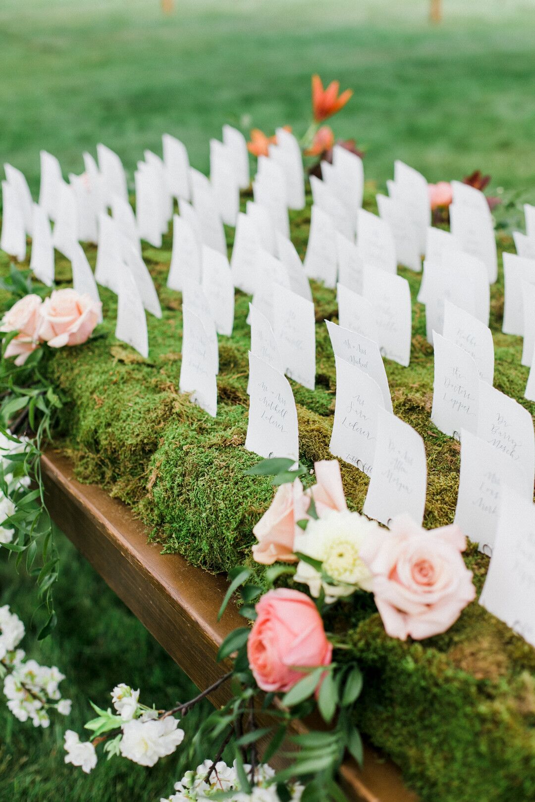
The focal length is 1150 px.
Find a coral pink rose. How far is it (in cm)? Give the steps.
Position in the image: (418, 578)
Opposite edges: (403, 516), (432, 634)
Apparent size = √((432 − 403)² + (634 − 516)²) = 122 px
True size ≈ 7.5 cm
Distance = focal length × true size ÷ apparent size = 1150 × 7.5 ÷ 122 = 70.7 cm
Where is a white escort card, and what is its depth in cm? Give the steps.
Position in the image: (483, 488)
Opposite edges: (481, 549), (483, 440)
Apparent size = √((483 − 481)² + (549 − 440)²) = 109 px
True size ≈ 7.6 cm
Distance = focal length × true size ÷ apparent size = 1150 × 7.6 ÷ 109 = 80.2 cm
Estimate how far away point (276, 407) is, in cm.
89.9
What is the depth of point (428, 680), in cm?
70.4
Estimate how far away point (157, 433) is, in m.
1.010
